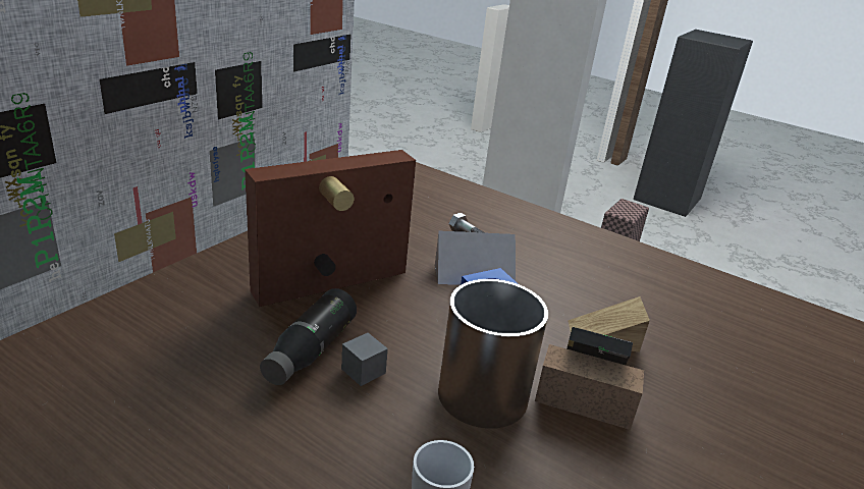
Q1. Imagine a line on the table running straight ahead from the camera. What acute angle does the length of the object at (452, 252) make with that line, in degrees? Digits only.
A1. 82

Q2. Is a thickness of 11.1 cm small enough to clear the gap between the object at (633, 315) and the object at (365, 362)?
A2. yes

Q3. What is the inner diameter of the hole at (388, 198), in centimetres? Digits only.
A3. 1.2

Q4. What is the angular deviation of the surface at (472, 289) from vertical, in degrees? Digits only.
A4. 1

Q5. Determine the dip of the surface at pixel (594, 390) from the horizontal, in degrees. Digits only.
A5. 90

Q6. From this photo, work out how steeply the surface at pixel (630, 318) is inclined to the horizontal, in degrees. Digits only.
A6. 30

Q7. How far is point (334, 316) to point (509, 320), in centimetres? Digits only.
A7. 18.3

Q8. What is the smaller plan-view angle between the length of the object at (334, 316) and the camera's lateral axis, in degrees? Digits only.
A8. 68

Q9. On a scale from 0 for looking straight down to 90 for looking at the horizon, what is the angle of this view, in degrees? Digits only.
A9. 61

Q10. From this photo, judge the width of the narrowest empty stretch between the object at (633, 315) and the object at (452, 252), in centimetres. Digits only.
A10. 8.6

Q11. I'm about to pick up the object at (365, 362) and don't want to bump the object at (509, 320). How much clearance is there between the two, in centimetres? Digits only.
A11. 5.6

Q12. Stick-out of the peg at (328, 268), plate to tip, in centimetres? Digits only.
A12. 1.8

